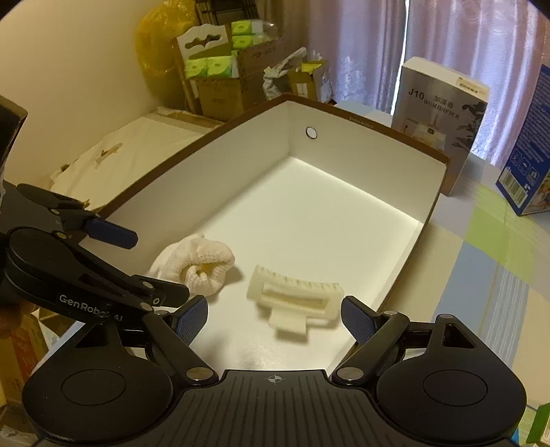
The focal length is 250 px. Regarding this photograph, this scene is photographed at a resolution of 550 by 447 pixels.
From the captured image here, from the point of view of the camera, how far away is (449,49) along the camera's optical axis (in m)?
0.763

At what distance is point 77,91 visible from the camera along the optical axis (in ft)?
2.878

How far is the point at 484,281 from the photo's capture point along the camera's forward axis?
255 millimetres

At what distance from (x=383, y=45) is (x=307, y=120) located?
118.1 centimetres

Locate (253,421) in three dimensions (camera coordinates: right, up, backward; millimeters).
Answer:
(-4, -37, -42)

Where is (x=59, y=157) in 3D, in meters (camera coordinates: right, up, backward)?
(-1.202, 0.445, -1.011)

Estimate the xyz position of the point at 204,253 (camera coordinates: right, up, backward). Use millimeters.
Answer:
(-70, -16, -250)

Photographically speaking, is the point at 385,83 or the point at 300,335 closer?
the point at 300,335

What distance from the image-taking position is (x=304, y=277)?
28.4 centimetres

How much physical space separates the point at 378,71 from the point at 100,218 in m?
1.494

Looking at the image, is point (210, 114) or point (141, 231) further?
point (210, 114)

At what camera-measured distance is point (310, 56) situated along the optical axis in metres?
1.285

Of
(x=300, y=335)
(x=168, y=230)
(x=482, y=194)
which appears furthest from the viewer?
(x=482, y=194)

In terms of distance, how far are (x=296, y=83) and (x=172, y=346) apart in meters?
1.044

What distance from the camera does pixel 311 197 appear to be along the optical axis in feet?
1.174

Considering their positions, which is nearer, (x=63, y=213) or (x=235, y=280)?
(x=63, y=213)

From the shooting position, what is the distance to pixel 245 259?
303 mm

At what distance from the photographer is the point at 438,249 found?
293mm

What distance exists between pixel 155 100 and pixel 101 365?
1.650 m

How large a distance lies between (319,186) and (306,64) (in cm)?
79.9

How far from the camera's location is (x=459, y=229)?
0.309 metres

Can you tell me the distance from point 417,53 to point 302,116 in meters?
1.153

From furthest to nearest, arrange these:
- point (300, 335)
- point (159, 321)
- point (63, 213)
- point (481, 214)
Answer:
point (481, 214)
point (300, 335)
point (63, 213)
point (159, 321)
